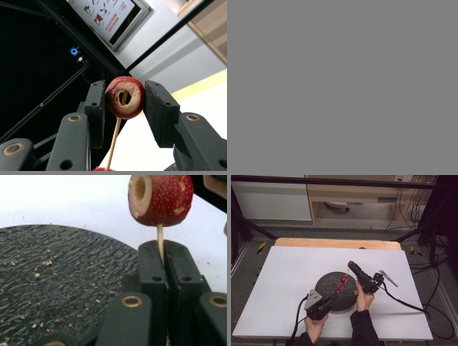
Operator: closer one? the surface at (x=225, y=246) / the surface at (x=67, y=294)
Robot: the surface at (x=67, y=294)
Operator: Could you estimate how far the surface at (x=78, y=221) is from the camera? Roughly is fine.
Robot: 34 cm
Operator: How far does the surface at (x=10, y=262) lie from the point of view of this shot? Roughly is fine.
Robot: 23 cm
